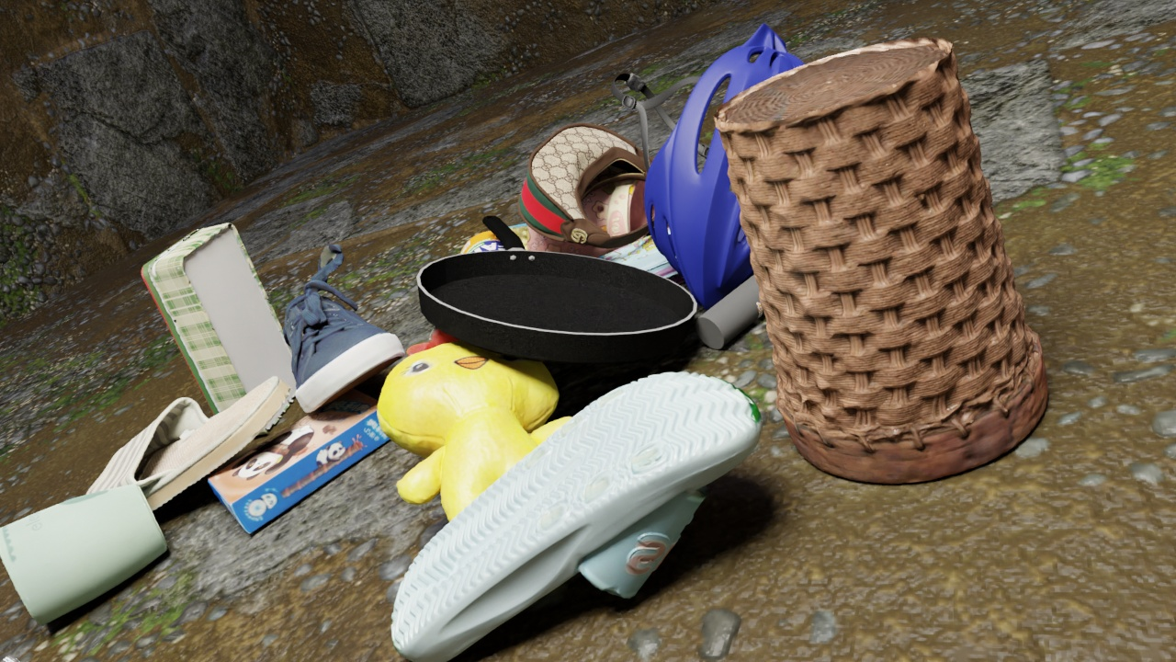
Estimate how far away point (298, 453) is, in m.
0.727
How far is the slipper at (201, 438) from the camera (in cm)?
78.2
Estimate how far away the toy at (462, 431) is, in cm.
60.9
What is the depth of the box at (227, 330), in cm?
87.0
